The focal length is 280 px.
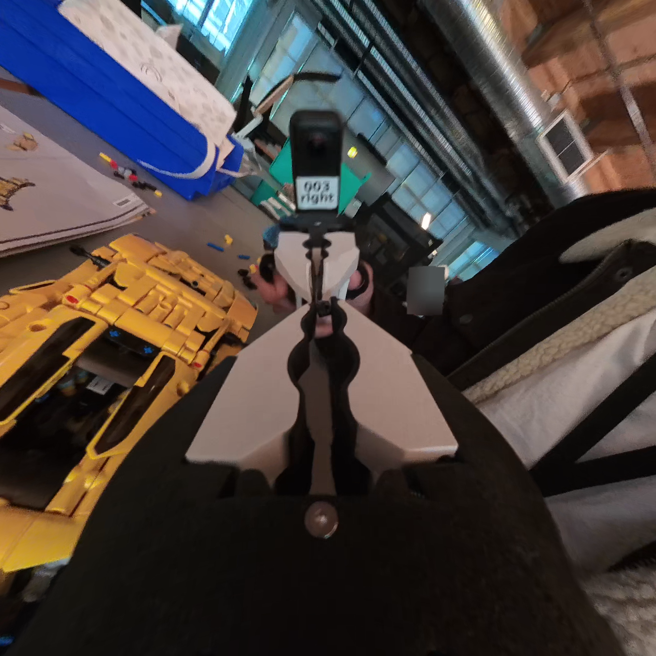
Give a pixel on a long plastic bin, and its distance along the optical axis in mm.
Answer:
(106, 99), 377 mm

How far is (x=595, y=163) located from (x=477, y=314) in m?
4.43

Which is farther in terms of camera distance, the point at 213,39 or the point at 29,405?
the point at 213,39

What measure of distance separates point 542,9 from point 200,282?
186.54 inches

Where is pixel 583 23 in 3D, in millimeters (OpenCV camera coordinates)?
(2219, -2649, 2391)

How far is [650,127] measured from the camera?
2.73m

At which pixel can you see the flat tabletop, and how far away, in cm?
(184, 227), 38.8 cm

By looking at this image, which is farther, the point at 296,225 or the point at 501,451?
the point at 296,225

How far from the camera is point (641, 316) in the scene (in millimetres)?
216

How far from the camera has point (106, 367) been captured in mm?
123

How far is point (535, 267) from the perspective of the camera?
0.31 meters

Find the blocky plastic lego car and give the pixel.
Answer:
(117, 340)

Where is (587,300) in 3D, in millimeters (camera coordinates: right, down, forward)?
(219, -23, 232)

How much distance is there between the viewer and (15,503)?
86 mm

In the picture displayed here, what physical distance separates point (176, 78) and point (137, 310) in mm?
558

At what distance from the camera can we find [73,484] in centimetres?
9.7

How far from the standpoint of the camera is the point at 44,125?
0.33 meters

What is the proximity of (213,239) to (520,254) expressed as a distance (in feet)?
1.40

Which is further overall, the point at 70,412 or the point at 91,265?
the point at 91,265

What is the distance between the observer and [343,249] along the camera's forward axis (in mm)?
196
